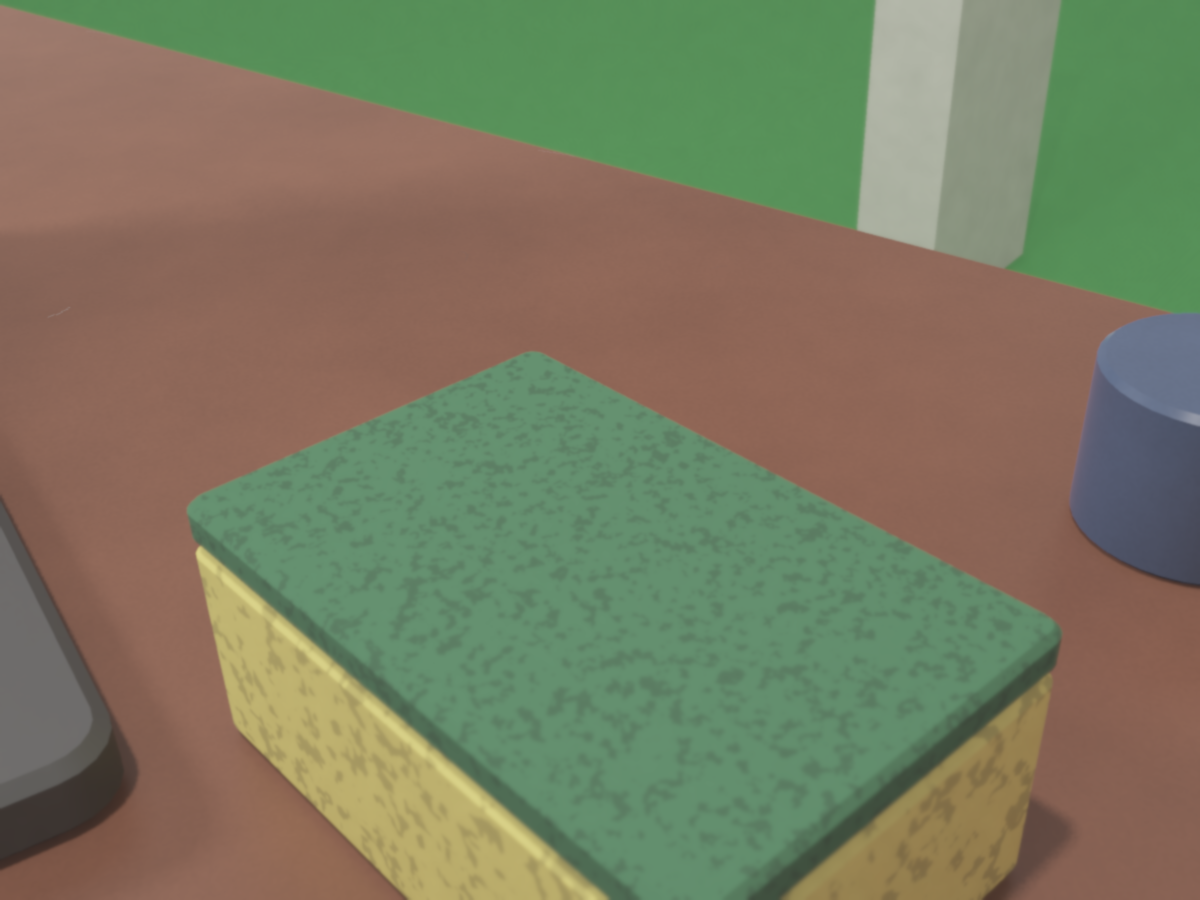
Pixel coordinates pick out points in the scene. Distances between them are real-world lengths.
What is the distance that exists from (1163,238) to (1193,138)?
1.849 ft

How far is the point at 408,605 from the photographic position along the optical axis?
0.157 meters

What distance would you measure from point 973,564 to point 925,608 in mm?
75

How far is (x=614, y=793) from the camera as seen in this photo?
0.433 feet

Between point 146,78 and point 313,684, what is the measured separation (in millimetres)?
355

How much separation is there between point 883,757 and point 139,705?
0.117m

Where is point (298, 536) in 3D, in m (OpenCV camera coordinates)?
(-0.037, 0.011, 0.169)

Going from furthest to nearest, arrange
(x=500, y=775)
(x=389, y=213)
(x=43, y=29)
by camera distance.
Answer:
(x=43, y=29) > (x=389, y=213) > (x=500, y=775)

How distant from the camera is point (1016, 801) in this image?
0.529 feet

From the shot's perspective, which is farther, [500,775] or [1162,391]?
[1162,391]

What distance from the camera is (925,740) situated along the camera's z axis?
0.451 ft

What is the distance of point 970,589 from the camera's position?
0.157 meters

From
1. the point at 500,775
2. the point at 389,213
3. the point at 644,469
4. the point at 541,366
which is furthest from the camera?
the point at 389,213

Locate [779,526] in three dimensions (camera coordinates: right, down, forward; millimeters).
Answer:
(22, 9, 168)

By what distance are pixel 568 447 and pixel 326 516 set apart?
0.034 metres

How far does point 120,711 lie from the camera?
201mm

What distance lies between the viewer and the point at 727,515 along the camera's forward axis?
171 mm

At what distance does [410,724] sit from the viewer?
14.7 centimetres

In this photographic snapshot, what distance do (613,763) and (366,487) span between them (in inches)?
2.32

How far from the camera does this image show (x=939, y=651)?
14.8cm

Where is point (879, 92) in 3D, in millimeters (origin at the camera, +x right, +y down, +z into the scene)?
(418, -534, 2053)

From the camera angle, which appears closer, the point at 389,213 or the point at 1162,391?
the point at 1162,391
